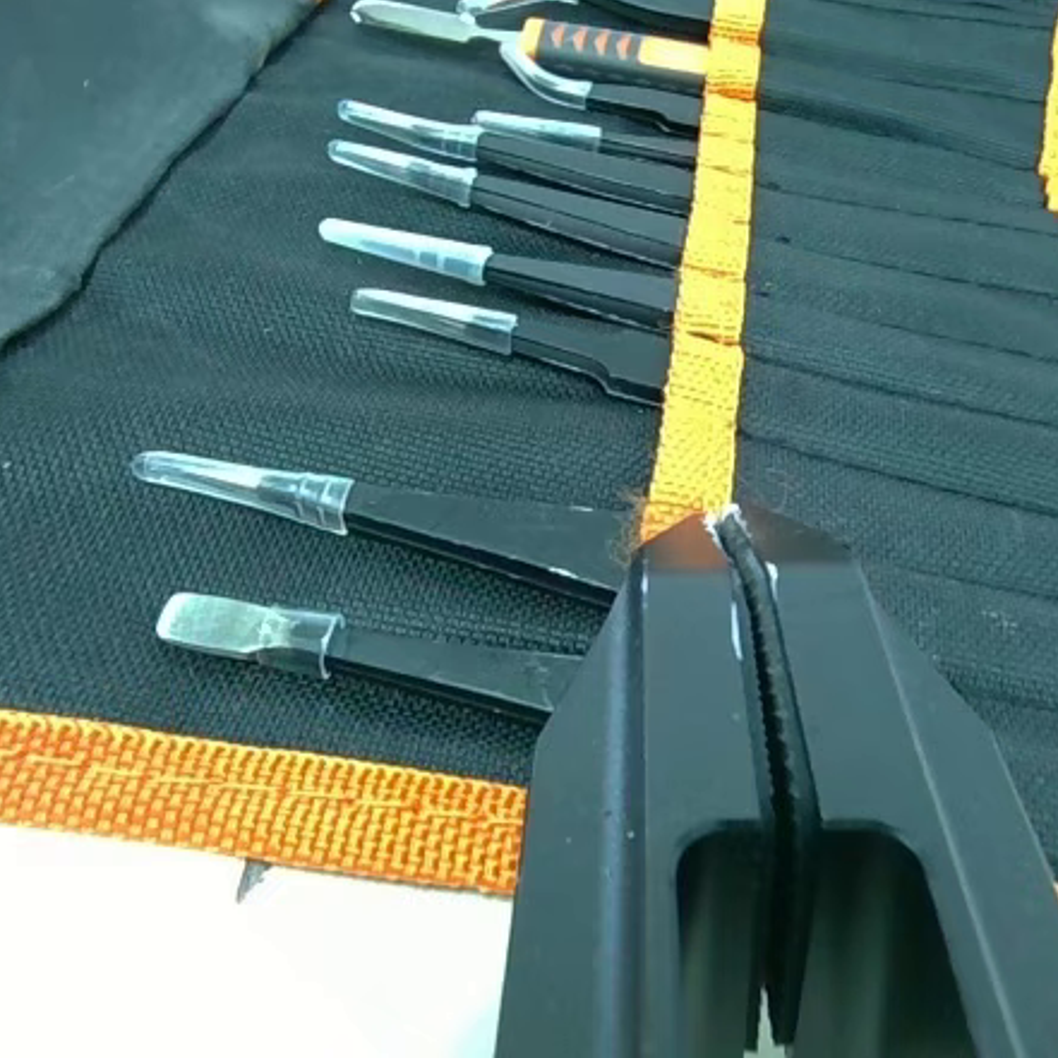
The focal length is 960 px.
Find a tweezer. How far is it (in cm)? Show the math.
Position in the image: (634, 231)
Opposite edges: (331, 157), (682, 245)
Size in pixels = √((682 - 331)² + (245 - 157)²) = 362 px
True size ≈ 5.9 cm
Depth = focal length × true size / size in pixels = 960 × 5.9 / 362 = 15.6 cm
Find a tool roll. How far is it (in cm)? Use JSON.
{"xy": [910, 373], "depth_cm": 13.0}
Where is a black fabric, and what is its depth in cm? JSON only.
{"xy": [51, 68], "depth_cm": 15.8}
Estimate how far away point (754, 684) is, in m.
0.07
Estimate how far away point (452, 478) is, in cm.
11.4
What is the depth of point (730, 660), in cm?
6.8
